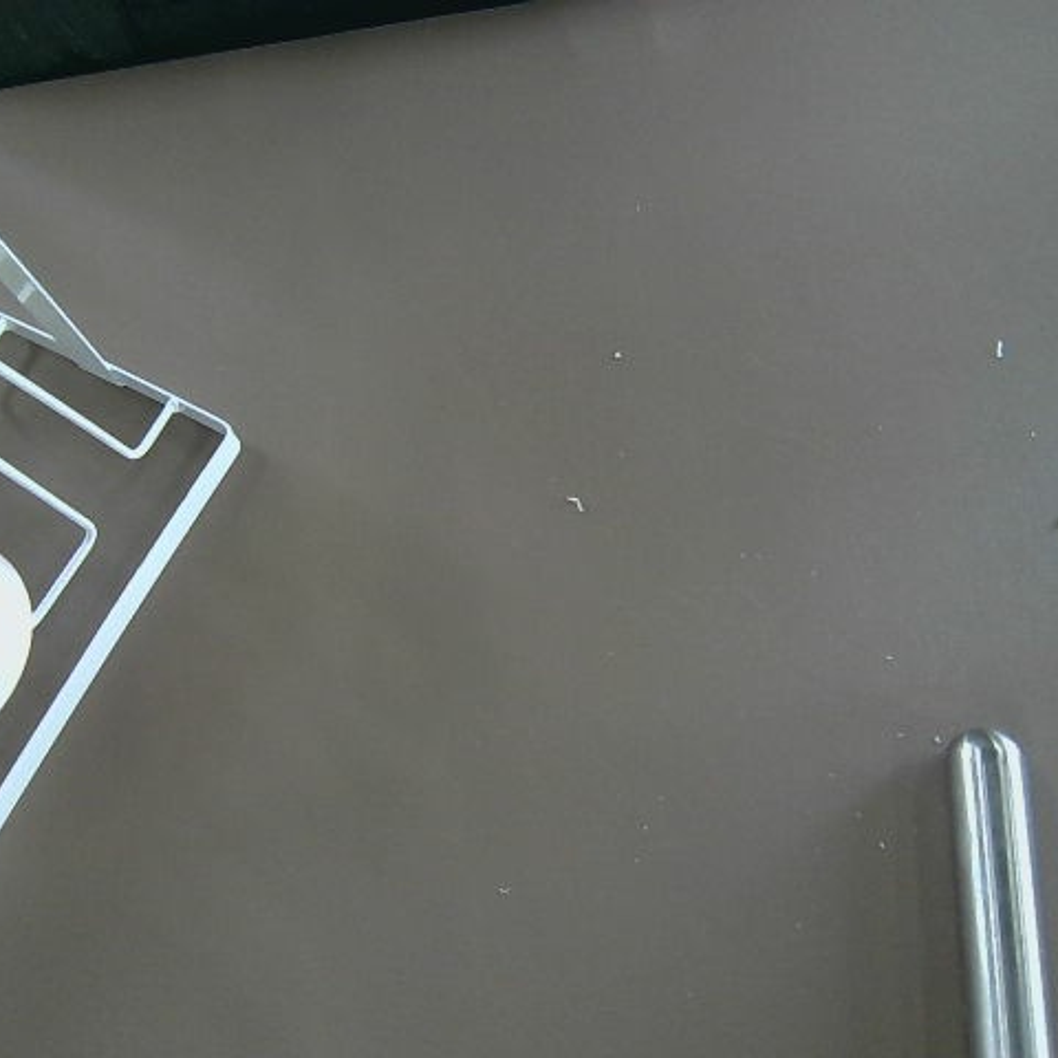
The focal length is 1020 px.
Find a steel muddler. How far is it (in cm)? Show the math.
Position in the image: (999, 882)
Opposite edges: (960, 899), (1037, 892)
Span in the image = sqrt((1037 - 960)^2 + (899 - 892)^2) = 77 px
Physical span: about 2.4 cm
Distance = focal length * physical span / span in the image = 1020 * 2.4 / 77 = 31.8 cm
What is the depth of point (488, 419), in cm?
39.0
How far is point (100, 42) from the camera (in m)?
0.43
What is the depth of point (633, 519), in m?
0.38
